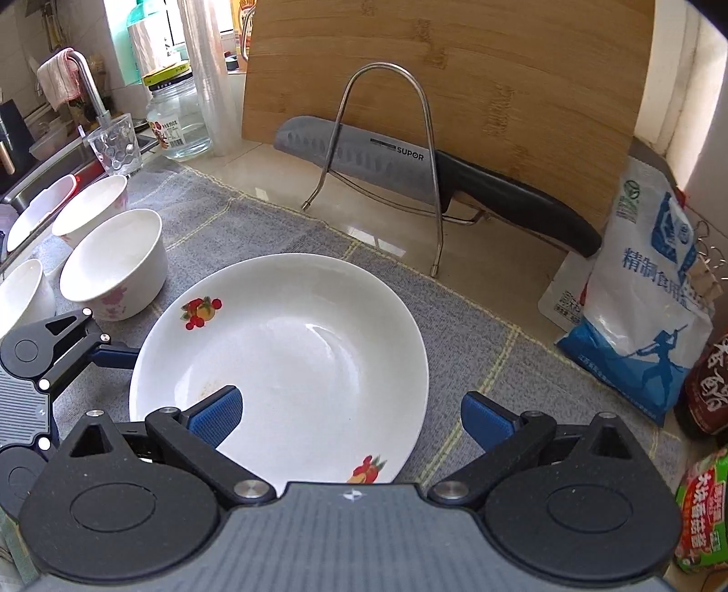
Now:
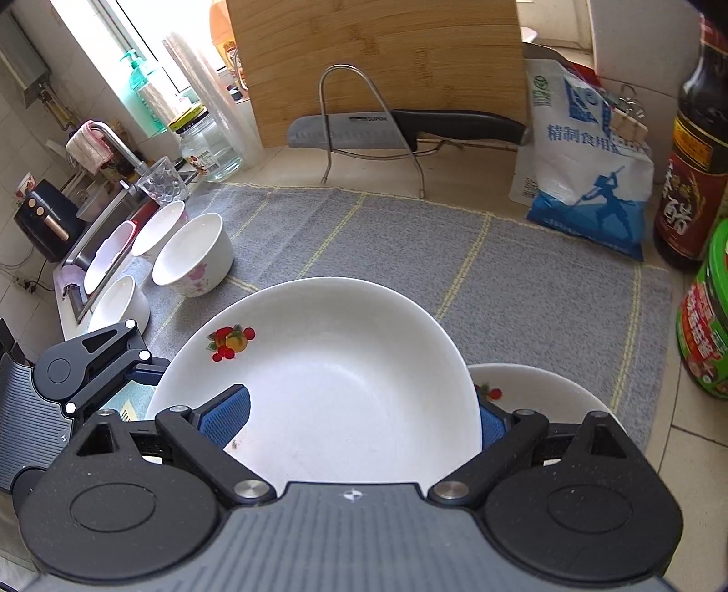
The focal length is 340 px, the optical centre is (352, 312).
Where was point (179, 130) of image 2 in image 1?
[152, 86]
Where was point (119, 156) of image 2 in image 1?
[87, 98]
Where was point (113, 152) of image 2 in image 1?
[81, 91]
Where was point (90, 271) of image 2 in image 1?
[19, 222]
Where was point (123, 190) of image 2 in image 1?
[79, 138]
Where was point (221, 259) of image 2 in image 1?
[148, 281]
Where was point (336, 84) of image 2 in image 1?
[368, 88]
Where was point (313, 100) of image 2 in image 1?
[329, 98]
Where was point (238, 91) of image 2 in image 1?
[235, 61]
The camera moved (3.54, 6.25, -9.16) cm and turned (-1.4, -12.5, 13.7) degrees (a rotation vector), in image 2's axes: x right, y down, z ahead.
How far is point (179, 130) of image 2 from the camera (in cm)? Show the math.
Same point in image 1: (152, 86)
Lens distortion: too large to triangulate
Depth ≈ 48.7 cm
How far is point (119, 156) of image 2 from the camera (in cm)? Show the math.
Same point in image 1: (87, 98)
Lens distortion: too large to triangulate
Depth ≈ 93.1 cm
